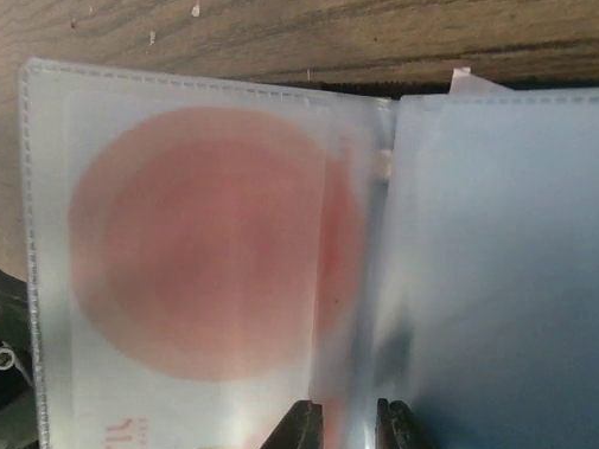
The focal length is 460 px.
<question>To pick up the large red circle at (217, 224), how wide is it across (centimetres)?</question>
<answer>approximately 5.1 cm</answer>
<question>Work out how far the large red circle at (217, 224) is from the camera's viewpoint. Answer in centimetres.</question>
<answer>approximately 8.4 cm</answer>
